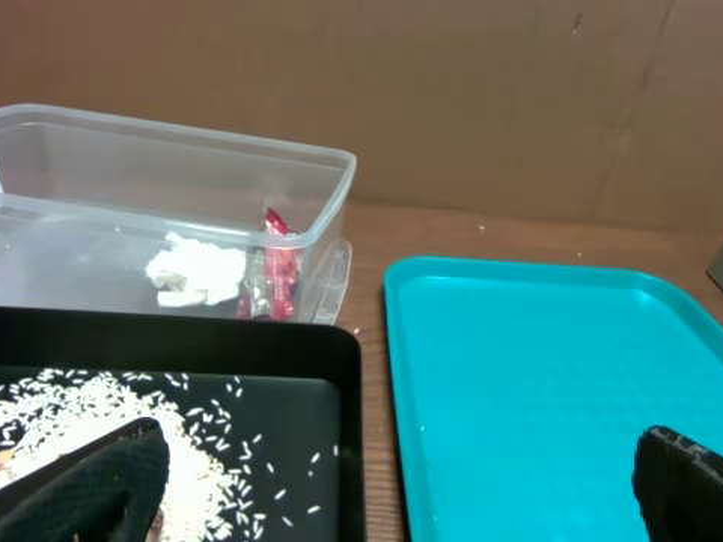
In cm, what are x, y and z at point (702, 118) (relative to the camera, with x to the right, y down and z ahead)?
(41.3, -18.5, 55.4)

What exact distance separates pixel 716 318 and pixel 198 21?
0.60 metres

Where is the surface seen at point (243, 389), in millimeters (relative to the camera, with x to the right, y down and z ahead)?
(-76, 77, 324)

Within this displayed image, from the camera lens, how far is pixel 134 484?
8.7 centimetres

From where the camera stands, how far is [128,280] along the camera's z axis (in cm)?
35.4

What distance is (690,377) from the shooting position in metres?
0.37

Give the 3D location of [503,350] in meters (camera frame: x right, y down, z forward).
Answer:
(0.114, 0.063, 0.383)

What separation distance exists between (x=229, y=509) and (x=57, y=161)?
403 millimetres

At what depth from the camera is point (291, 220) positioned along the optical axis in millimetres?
480

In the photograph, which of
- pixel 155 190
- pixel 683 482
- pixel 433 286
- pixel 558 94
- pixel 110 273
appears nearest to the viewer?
pixel 683 482

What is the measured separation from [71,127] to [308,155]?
0.750 feet

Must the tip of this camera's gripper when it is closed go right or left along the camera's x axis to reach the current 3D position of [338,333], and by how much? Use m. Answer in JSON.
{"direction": "left", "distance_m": 0.022}

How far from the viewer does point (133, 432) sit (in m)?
0.09

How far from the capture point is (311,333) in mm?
325

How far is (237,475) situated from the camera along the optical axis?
0.27 m

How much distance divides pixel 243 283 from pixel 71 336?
10.8 centimetres

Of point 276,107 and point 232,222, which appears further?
point 276,107

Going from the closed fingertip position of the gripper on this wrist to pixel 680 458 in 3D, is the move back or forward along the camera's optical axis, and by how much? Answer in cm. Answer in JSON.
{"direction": "back", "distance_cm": 1.8}

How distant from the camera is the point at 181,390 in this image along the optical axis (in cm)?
31.9

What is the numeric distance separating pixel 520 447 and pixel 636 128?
45.0 centimetres

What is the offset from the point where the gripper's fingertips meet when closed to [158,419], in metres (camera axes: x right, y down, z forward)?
(-0.126, 0.054, 0.203)

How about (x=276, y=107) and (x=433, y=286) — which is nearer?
(x=433, y=286)

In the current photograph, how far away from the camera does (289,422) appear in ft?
1.00

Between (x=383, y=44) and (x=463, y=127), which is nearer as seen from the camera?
(x=383, y=44)

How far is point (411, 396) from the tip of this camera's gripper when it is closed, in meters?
0.24

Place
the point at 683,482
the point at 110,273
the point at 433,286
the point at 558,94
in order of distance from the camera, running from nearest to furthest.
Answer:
the point at 683,482, the point at 110,273, the point at 433,286, the point at 558,94

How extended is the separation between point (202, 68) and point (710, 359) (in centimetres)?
57.0
